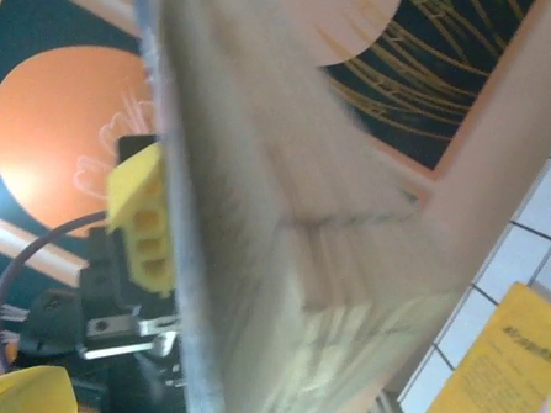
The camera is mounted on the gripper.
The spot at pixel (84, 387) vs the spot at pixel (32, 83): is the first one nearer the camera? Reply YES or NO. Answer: YES
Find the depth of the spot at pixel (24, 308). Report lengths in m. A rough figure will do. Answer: 0.71
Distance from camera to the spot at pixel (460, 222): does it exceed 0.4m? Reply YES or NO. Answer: YES
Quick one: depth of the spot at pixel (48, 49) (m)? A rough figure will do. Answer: 0.65
